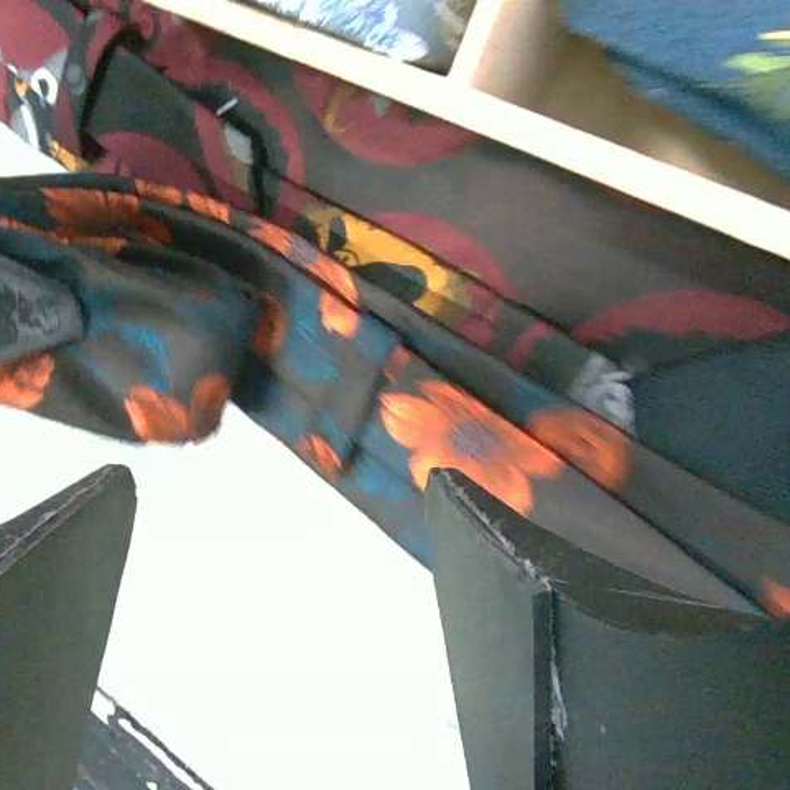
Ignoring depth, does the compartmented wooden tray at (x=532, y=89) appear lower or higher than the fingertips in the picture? higher
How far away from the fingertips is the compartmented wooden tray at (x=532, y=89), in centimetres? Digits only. 10.3
